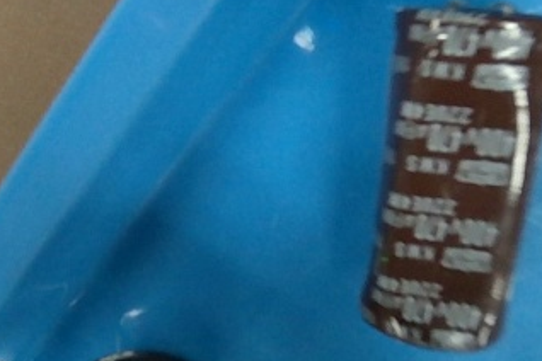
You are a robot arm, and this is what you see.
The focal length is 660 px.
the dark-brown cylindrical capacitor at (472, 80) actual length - 6.0 cm.
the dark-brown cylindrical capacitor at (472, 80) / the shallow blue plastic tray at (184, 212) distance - 6.9 cm.
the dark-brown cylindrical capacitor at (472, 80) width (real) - 2.4 cm.
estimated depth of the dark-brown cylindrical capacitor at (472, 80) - 10.7 cm.
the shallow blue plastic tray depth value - 15.1 cm.
